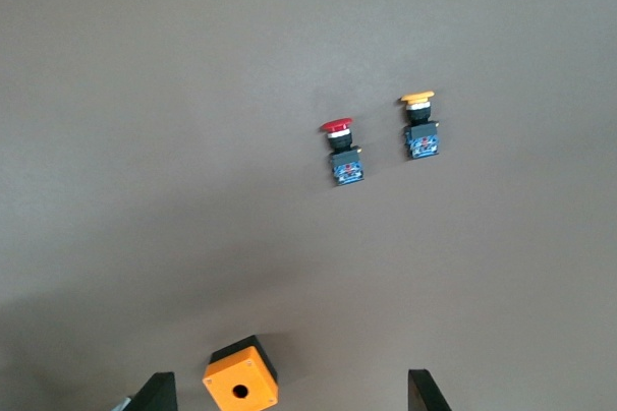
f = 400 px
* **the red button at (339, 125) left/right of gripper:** Right
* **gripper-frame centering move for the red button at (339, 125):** Right: 0.040 meters, up: 0.153 meters
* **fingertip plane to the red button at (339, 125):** 0.324 meters
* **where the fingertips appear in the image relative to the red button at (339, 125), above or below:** Below
